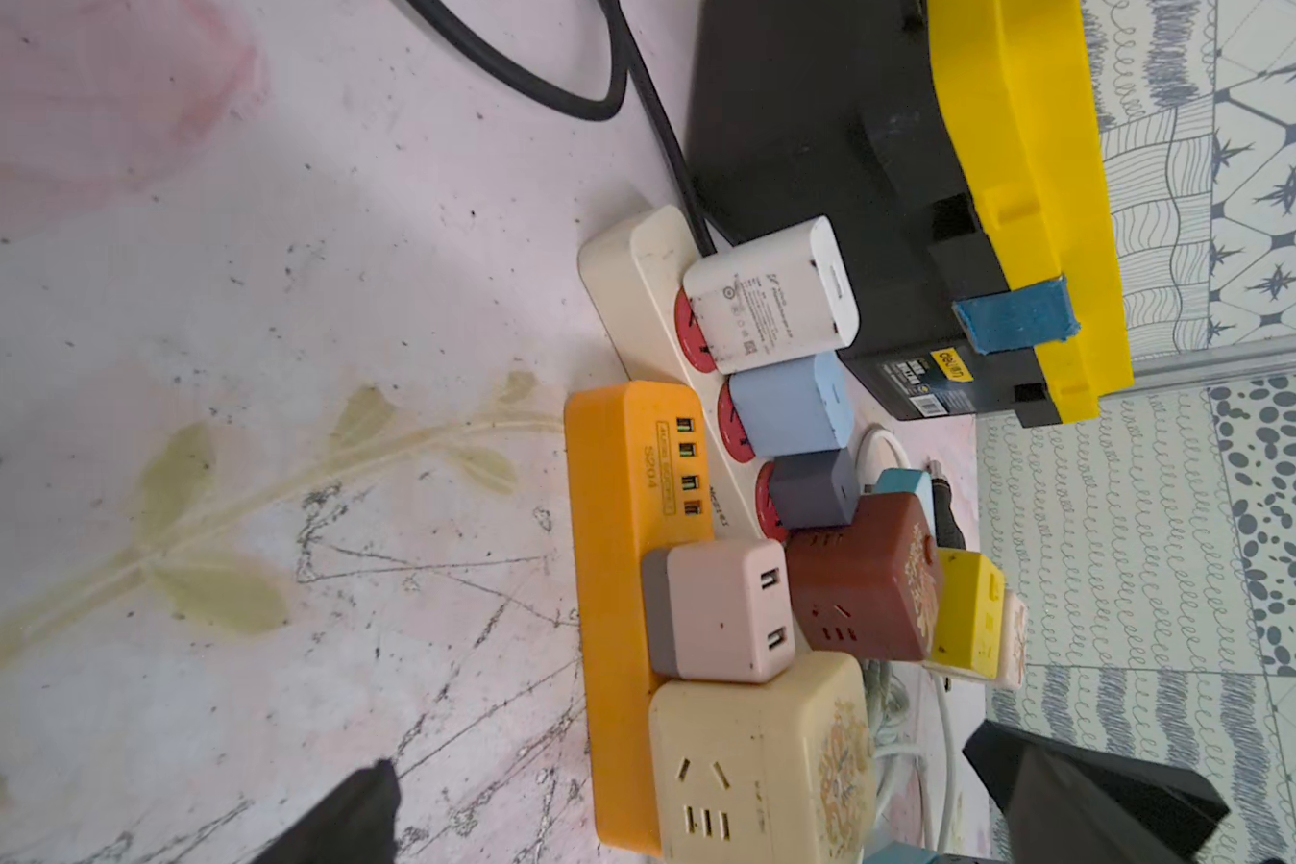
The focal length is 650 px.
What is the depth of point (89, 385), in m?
0.14
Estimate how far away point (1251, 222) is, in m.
0.61
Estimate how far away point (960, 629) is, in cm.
34.7
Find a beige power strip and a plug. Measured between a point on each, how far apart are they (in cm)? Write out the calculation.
Beige power strip: pixel (636, 262), depth ≈ 25.1 cm
Plug: pixel (719, 606), depth ≈ 20.7 cm
Offset across the image ≈ 11.8 cm
Depth offset = 25.1 - 20.7 = 4.4 cm
Straight-line distance = √(offset across the image² + depth offset²) = √(11.8² + 4.4²) = 12.6 cm
